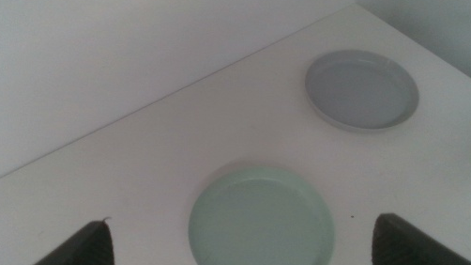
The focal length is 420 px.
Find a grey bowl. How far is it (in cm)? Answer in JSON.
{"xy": [362, 90], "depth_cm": 73.4}
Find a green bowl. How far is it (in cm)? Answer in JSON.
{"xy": [262, 232], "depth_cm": 56.5}
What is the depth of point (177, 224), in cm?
58.3
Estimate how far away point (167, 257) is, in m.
0.551
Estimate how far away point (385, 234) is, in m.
0.110
